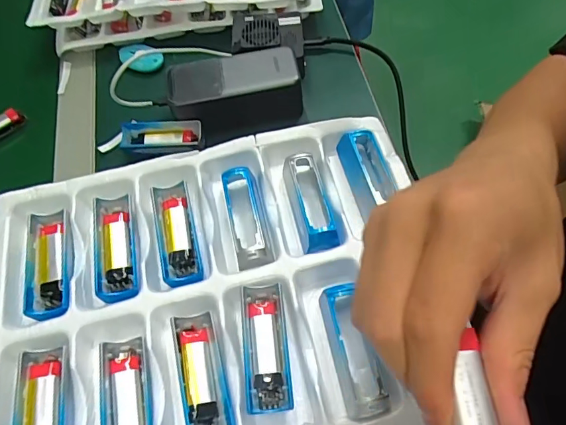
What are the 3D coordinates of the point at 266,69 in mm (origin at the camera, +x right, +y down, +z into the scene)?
(-16, -135, 426)

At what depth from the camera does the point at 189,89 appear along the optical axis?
0.423 meters

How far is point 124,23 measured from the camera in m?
0.533

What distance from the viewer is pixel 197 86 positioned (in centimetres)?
42.5

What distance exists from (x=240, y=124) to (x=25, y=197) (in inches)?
7.95

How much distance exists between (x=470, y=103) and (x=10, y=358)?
1.305m

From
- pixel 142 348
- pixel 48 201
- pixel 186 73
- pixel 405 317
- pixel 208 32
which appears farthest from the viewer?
pixel 208 32

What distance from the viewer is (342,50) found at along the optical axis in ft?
1.663

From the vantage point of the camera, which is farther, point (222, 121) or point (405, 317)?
point (222, 121)

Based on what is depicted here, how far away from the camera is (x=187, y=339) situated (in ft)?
0.968

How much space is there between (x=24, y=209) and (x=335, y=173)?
0.805ft

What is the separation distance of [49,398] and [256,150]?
222 mm

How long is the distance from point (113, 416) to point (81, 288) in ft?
0.306

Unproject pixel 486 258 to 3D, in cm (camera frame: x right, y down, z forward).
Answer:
(7.0, 1.6, 15.2)

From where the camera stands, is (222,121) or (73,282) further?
(222,121)

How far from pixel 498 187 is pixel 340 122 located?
0.218 meters

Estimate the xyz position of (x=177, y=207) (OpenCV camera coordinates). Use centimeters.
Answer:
(-8.0, -0.4, 34.4)

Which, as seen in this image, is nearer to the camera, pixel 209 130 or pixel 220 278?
pixel 220 278

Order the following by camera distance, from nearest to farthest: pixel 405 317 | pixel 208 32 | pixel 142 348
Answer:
pixel 405 317 → pixel 142 348 → pixel 208 32

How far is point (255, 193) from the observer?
0.352 m

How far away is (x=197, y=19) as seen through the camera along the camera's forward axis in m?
0.527

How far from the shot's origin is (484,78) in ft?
4.173

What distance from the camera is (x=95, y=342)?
318mm
